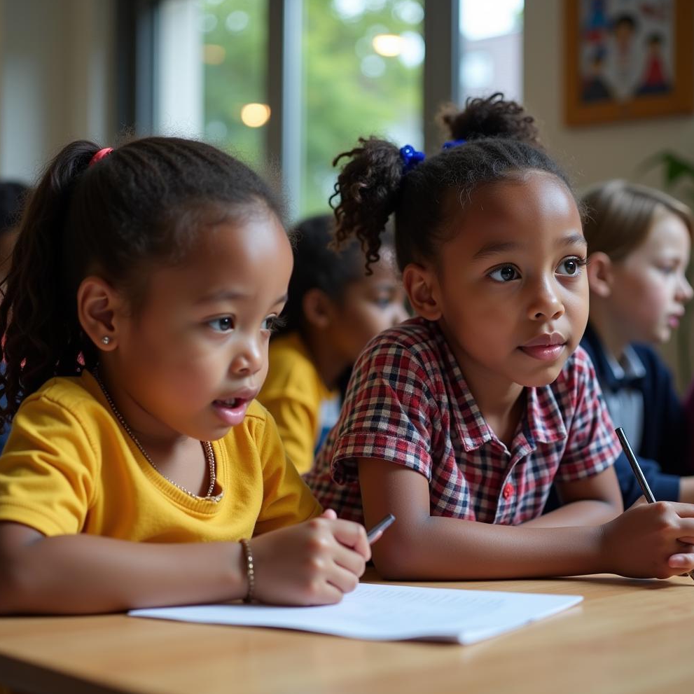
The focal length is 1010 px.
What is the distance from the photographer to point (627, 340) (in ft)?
6.88

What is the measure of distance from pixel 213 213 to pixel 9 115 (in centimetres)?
435

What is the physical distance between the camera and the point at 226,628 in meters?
0.76

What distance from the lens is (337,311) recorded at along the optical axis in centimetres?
237

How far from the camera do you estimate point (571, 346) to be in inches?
46.6

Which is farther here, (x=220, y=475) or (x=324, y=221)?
(x=324, y=221)

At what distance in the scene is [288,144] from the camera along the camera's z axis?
14.3 ft

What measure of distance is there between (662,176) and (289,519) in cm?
216

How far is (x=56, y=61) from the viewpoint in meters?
5.04

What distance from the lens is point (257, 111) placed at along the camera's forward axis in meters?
4.50

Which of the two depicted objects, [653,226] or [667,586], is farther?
[653,226]

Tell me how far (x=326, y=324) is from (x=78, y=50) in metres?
3.28

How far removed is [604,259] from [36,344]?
1312 millimetres

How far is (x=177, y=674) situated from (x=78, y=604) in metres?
0.22

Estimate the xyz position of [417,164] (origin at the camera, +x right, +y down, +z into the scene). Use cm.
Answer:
(9, -24, 134)

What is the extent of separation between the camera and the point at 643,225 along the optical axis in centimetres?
209

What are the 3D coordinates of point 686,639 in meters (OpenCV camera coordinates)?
(0.24, 0.21, 0.73)

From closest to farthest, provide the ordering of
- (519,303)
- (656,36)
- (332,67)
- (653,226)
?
(519,303) < (653,226) < (656,36) < (332,67)

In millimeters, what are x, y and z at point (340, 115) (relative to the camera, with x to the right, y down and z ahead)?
(-26, -971, 4212)

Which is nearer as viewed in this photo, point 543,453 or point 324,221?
point 543,453

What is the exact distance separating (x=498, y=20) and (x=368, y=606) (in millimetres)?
2985

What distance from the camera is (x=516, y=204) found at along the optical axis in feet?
3.85

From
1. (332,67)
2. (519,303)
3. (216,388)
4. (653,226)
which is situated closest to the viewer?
(216,388)
